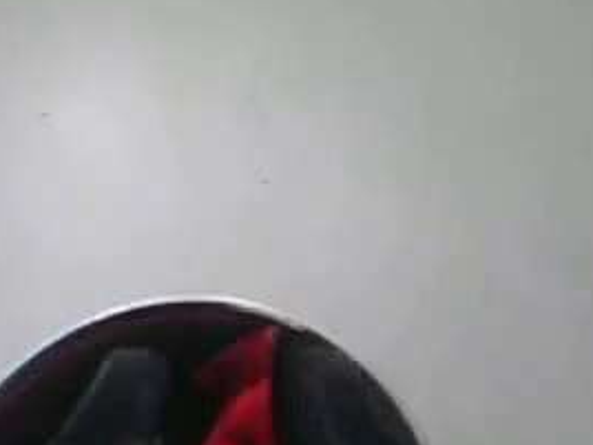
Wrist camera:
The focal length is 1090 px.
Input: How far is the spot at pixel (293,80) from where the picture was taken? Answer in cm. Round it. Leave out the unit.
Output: 27
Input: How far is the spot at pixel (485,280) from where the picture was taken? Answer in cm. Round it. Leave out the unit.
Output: 24
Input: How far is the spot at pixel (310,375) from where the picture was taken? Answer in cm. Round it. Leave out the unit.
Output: 11
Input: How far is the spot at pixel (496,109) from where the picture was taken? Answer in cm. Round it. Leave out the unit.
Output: 26
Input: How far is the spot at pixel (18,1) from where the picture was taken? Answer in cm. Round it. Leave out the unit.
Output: 28
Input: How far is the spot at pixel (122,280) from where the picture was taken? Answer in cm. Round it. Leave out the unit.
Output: 24
